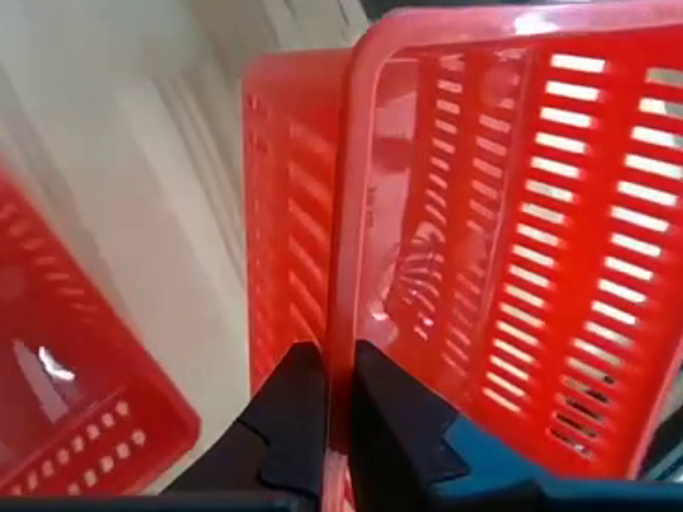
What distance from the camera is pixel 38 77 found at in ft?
0.743

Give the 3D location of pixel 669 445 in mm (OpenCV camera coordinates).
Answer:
(201, 118, 395)

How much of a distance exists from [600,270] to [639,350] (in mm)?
23

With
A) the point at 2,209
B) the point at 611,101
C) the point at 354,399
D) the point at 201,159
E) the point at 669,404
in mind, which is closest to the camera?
the point at 354,399

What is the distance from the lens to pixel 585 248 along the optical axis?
0.174 meters

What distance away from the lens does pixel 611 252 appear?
0.559 feet

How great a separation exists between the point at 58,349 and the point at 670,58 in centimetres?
22.4

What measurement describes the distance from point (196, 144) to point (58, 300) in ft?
0.289

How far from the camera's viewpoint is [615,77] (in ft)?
0.529

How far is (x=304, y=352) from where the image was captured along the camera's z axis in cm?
10.0

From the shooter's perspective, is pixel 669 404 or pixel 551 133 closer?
pixel 551 133

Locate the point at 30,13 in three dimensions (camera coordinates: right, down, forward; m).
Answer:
(-0.122, -0.095, 0.224)

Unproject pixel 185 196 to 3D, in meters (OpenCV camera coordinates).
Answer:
(-0.069, -0.026, 0.257)

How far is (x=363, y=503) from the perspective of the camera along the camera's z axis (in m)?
0.083

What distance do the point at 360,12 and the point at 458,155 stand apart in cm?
14.0

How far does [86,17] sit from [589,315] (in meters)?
0.213

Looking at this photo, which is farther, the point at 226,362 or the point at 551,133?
the point at 226,362

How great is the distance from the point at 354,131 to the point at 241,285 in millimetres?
197

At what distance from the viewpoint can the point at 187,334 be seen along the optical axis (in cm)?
26.0

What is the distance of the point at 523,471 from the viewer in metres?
0.065

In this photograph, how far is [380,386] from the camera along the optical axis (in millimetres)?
86

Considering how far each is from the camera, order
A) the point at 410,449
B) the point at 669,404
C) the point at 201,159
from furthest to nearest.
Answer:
1. the point at 669,404
2. the point at 201,159
3. the point at 410,449
